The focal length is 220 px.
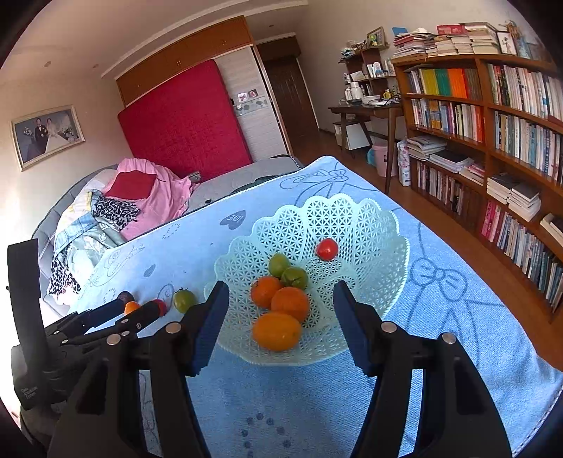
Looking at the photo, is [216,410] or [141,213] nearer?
[216,410]

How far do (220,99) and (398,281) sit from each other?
317.6cm

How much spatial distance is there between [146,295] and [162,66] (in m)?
3.81

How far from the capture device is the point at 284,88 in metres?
4.56

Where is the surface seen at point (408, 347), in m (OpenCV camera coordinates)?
(0.048, 0.043, 0.061)

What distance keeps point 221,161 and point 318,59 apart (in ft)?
8.81

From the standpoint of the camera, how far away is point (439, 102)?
951 mm

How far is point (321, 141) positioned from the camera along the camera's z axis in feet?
13.03

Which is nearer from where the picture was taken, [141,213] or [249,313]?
[249,313]

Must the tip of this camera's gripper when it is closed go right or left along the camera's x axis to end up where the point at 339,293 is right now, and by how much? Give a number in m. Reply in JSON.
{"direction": "right", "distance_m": 0.031}

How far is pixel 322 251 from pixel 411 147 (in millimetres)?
1654

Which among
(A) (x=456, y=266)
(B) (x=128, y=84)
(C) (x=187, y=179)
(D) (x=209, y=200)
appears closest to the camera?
(A) (x=456, y=266)

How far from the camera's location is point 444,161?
111.0cm

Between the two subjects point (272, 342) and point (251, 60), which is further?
point (251, 60)

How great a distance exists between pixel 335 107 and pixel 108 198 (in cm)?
246.7

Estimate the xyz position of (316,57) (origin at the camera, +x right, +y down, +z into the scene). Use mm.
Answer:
(709, -3290, 3104)

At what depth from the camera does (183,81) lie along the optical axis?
234.9 centimetres

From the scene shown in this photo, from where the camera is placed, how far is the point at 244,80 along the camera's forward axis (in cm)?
273.1

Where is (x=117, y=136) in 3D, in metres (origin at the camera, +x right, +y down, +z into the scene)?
(-2.507, -1.466, 2.437)

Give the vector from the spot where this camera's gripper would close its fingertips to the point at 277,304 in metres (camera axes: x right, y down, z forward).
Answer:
(-0.002, 0.035, 0.074)

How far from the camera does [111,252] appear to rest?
1.862ft

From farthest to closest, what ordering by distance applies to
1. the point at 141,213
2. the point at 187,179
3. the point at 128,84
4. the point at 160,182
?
the point at 128,84, the point at 187,179, the point at 160,182, the point at 141,213

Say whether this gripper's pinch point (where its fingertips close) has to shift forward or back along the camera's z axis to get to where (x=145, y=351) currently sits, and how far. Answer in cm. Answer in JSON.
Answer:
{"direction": "back", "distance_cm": 6.6}

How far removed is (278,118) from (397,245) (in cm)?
347.0

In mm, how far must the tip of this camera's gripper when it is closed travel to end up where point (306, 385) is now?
104

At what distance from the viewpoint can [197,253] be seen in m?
0.40

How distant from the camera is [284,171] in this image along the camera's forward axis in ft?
5.78
